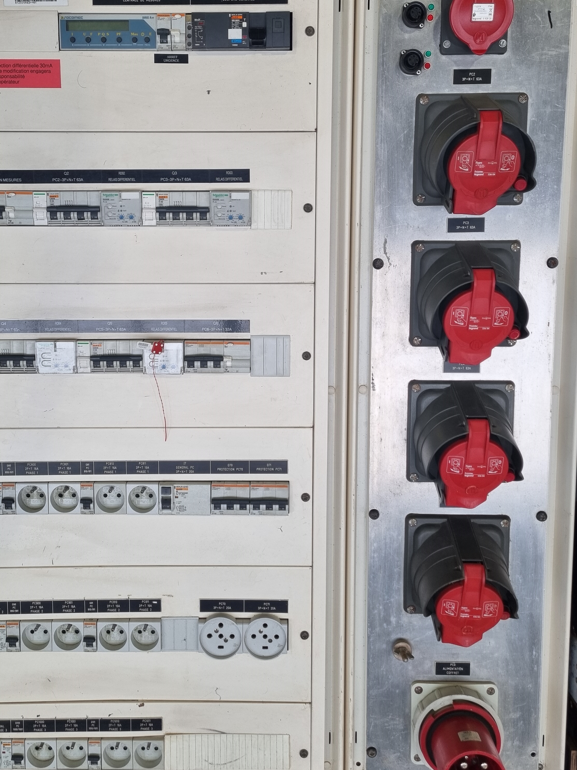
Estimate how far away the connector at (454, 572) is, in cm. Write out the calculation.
Edge pixels: (462, 516), (462, 646)
Physical span ≈ 17.6 cm
Span in pixels = 646 - 516 = 130 px
Focal length ≈ 790 px
Depth = focal length · physical span / span in pixels = 790 · 17.6 / 130 = 107.0 cm
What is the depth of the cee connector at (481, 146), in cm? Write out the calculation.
Edge pixels: (414, 154), (535, 154)
Physical span ≈ 15.3 cm
Span in pixels = 535 - 414 = 121 px
Depth = focal length · physical span / span in pixels = 790 · 15.3 / 121 = 99.9 cm
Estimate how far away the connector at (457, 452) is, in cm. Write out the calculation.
Edge pixels: (465, 381), (465, 508)
Physical span ≈ 16.8 cm
Span in pixels = 508 - 381 = 127 px
Depth = focal length · physical span / span in pixels = 790 · 16.8 / 127 = 104.5 cm
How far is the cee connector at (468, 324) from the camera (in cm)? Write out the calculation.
Edge pixels: (469, 240), (469, 366)
Physical span ≈ 16.2 cm
Span in pixels = 366 - 240 = 126 px
Depth = focal length · physical span / span in pixels = 790 · 16.2 / 126 = 101.6 cm
